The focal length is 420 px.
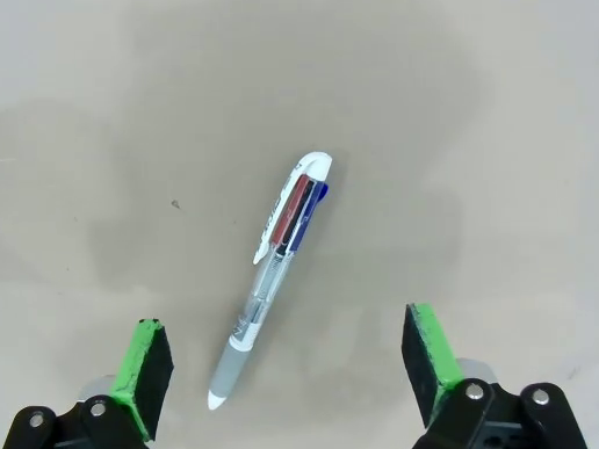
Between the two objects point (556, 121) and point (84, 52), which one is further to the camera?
point (556, 121)

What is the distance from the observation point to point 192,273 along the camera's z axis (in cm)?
16.9

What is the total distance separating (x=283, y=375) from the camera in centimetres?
20.2

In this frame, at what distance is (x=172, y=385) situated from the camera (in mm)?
202

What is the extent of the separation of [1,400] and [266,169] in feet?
0.764

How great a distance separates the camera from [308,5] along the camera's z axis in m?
0.125

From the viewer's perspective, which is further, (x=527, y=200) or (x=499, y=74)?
(x=527, y=200)

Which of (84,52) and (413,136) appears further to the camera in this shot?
(413,136)

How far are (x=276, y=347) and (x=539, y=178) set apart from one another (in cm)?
14.1

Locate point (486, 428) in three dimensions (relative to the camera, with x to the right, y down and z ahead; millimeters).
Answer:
(46, 49, 86)

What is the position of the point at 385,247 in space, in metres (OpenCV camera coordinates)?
(0.036, 0.009, 0.170)

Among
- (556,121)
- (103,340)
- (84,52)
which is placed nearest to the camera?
(84,52)

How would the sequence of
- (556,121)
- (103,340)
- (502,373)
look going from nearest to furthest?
(556,121)
(103,340)
(502,373)

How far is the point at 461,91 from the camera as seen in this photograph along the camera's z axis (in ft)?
0.464

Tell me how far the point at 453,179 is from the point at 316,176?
2.19 inches

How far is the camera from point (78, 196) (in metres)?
0.150

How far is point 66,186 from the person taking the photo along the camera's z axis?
0.147 meters

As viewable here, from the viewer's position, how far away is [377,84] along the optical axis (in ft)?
0.456

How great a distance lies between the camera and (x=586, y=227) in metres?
0.175

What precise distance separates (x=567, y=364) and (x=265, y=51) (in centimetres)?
25.6

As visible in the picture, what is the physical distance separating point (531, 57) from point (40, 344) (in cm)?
26.2

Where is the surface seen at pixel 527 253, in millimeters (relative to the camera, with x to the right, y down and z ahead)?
(108, 13, 178)

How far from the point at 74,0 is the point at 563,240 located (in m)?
0.230
